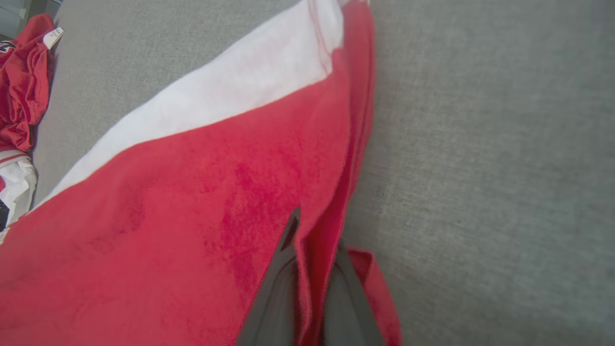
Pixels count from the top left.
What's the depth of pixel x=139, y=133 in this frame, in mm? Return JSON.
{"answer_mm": 149}
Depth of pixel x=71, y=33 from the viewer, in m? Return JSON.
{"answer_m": 0.250}
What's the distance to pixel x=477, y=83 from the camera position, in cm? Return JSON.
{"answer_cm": 6.7}
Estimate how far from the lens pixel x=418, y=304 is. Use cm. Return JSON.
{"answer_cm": 6.8}
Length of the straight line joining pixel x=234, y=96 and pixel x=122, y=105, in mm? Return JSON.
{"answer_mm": 104}
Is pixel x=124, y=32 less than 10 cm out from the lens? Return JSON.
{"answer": false}
